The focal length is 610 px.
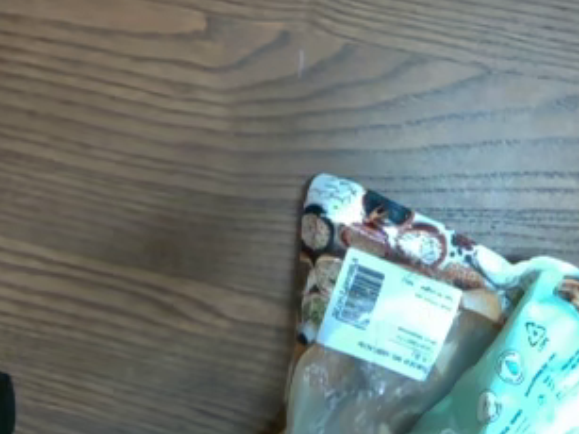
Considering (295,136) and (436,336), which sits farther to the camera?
(295,136)

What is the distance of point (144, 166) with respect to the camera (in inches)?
11.17

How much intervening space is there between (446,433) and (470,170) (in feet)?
0.368

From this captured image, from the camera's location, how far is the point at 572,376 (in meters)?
0.236

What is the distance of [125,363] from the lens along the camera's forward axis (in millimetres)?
284

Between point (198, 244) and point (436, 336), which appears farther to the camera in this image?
point (198, 244)

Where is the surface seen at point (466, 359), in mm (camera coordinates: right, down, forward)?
(70, 56, 244)

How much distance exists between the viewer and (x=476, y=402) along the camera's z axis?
0.231 m

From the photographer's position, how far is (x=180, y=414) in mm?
282

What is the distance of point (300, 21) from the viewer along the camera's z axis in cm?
28.0

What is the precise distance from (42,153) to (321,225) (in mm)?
137

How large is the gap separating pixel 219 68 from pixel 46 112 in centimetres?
8.5

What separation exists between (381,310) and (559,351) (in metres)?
0.070

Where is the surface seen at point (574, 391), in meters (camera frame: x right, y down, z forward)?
(0.108, 0.066, 0.235)

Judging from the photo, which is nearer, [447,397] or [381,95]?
[447,397]

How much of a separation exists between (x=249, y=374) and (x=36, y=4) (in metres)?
0.200

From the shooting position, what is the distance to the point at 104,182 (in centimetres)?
28.5

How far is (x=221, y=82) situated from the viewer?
282 millimetres

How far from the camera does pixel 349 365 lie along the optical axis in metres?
0.243

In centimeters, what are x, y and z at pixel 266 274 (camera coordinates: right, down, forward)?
(-1.0, 2.6, 28.0)

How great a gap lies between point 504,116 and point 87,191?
0.194 metres
